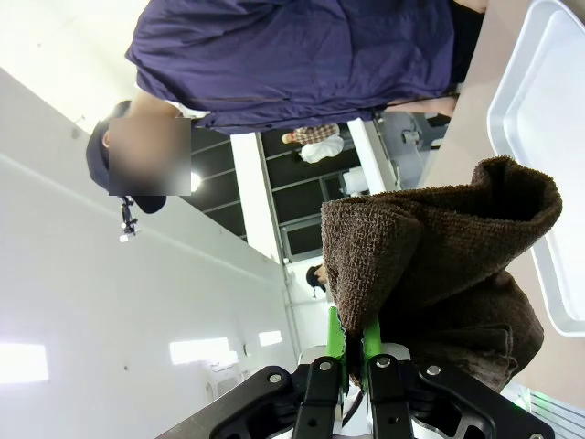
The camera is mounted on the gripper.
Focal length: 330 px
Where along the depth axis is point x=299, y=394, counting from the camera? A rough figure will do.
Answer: Its depth is about 95 millimetres.
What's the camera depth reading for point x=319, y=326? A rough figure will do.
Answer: 5972 millimetres.
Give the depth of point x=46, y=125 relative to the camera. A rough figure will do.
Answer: 1580 millimetres, roughly.
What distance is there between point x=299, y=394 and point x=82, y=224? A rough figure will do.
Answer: About 2102 millimetres.
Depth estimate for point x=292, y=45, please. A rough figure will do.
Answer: That's 512 millimetres.
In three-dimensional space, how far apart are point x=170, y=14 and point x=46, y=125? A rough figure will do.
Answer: I'd say 1713 millimetres.
